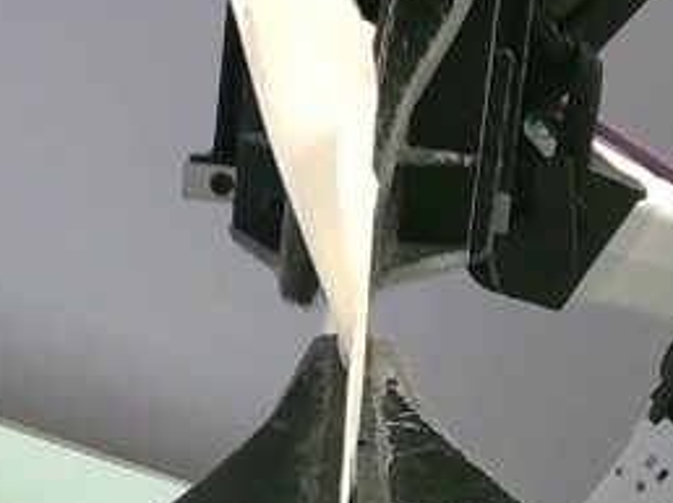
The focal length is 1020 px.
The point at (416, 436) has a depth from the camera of 10.5 centimeters.
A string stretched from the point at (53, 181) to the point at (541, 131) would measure 57.5 centimeters.
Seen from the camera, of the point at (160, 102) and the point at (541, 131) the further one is the point at (160, 102).
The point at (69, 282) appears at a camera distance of 86.9 centimeters.
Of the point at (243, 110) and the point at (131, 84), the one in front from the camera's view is the point at (243, 110).
